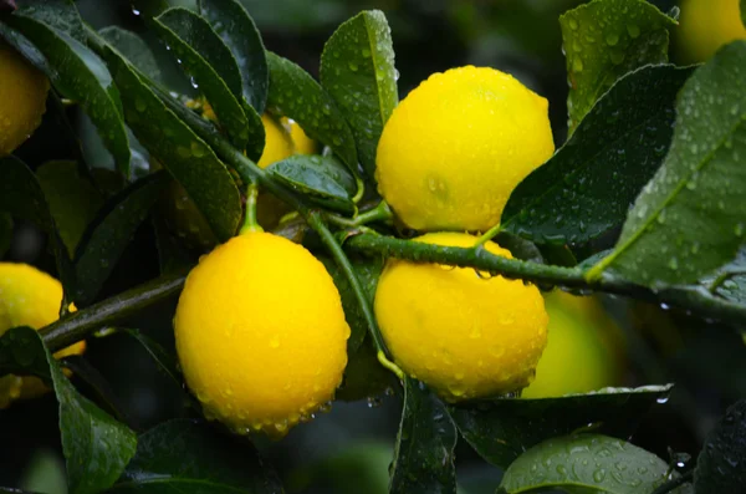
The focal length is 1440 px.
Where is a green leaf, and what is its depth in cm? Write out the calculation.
Pixel: (548, 419)
Edge pixels: (461, 432), (668, 395)
Apparent size = √((668 − 461)² + (432 − 395)²) = 210 px
Physical size ≈ 7.6 cm
Depth = focal length × physical size / apparent size = 1440 × 7.6 / 210 = 52.1 cm
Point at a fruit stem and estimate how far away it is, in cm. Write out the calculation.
Pixel: (251, 209)
Edge pixels: (250, 232), (253, 178)
Apparent size = √((253 − 250)² + (232 − 178)²) = 54 px
Physical size ≈ 1.9 cm
Depth = focal length × physical size / apparent size = 1440 × 1.9 / 54 = 50.7 cm
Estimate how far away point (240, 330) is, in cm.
48.7
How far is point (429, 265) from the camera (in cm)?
50.2
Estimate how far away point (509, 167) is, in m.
0.509
